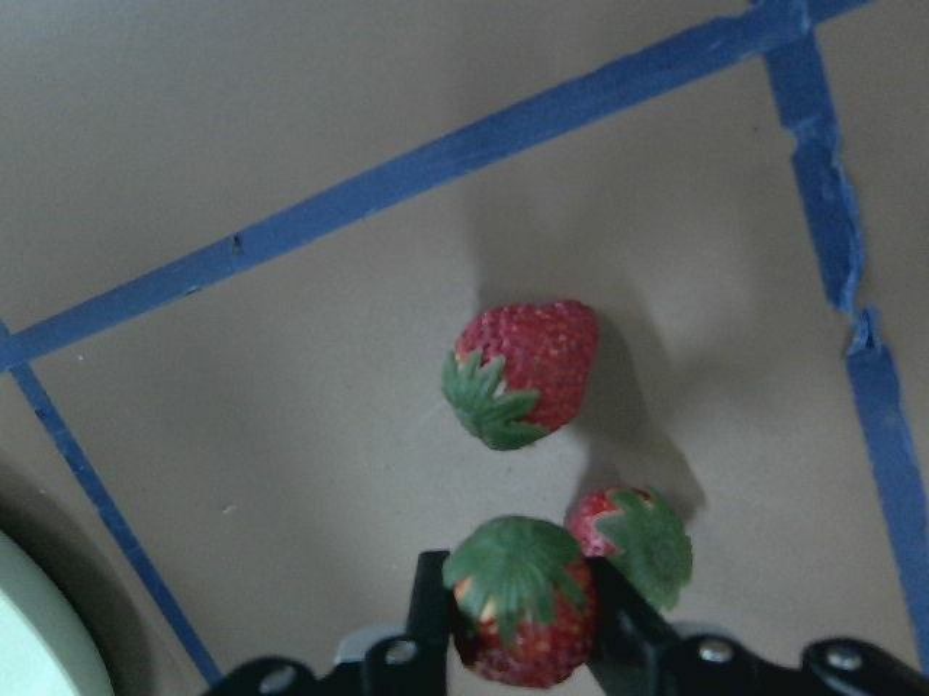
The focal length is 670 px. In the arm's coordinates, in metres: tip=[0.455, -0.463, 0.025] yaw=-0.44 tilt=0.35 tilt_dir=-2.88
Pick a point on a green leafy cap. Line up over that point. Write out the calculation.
Green leafy cap: pixel (514, 558)
Where the gripper would land: (517, 592)
Error right in the picture ~ 0.003 m
Error up in the picture ~ 0.021 m
Picture right, in the arm's axes = (cos(yaw), sin(yaw)) = (cos(-0.44), sin(-0.44)) = (0.905, -0.426)
Picture up, in the arm's axes = (-sin(yaw), cos(yaw)) = (0.426, 0.905)
Move = error right * picture right + error up * picture up = 0.003 * (0.905, -0.426) + 0.021 * (0.426, 0.905) = (0.012, 0.018) m
Goal = tip + move = (0.455, -0.463) + (0.012, 0.018) = (0.467, -0.445) m
Length of the move = sqrt(0.012**2 + 0.018**2) = 0.022 m
Lined up before the move (within 0.02 m)? 0.022 >= 0.02, so no
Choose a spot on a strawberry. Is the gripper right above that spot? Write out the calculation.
Strawberry: pixel (517, 366)
Where the gripper would land: (517, 592)
Error right in the picture ~ -0.001 m
Error up in the picture ~ 0.055 m
Picture right, in the arm's axes = (cos(yaw), sin(yaw)) = (cos(-0.44), sin(-0.44)) = (0.905, -0.426)
Picture up, in the arm's axes = (-sin(yaw), cos(yaw)) = (0.426, 0.905)
Move = error right * picture right + error up * picture up = -0.001 * (0.905, -0.426) + 0.055 * (0.426, 0.905) = (0.023, 0.050) m
Goal = tip + move = (0.455, -0.463) + (0.023, 0.050) = (0.478, -0.413) m
Length of the move = sqrt(0.023**2 + 0.050**2) = 0.055 m
Lined up (within 0.02 m)? 0.055 >= 0.02, so no
